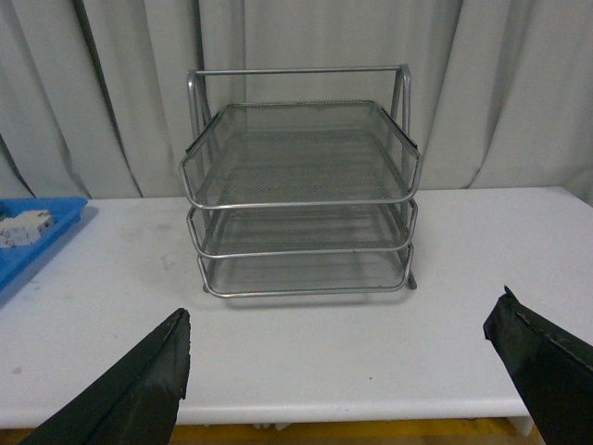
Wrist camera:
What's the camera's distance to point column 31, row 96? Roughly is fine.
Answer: 638 mm
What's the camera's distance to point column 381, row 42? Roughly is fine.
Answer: 600 mm
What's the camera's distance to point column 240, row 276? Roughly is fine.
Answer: 536 mm
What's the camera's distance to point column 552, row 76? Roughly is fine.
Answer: 614 mm
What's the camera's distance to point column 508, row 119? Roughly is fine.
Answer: 655 mm
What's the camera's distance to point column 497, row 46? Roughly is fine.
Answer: 594 mm
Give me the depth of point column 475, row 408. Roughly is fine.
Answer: 357 mm
